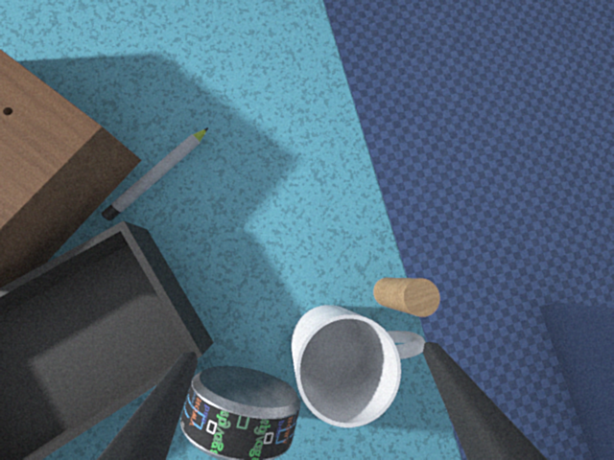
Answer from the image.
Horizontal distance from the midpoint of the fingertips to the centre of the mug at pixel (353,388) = 0.05 meters
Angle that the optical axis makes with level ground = 80°
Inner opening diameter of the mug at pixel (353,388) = 0.07 meters
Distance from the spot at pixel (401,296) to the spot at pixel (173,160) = 0.24 meters
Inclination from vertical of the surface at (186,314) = 0°
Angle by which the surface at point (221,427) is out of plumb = 75°
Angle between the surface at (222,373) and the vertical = 0°
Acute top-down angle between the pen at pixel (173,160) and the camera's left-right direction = 46°
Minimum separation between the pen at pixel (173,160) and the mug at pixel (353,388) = 0.19 meters
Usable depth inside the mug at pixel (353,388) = 0.08 meters
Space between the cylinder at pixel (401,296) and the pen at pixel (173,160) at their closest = 0.22 meters
